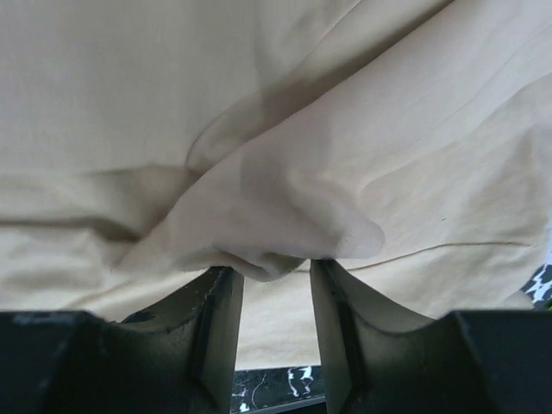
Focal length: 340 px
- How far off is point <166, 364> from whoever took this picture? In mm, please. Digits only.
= 53
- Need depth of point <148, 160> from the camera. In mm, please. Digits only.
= 128
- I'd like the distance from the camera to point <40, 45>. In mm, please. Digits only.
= 102
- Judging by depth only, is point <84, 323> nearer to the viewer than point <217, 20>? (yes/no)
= Yes.
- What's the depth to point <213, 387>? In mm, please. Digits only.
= 84
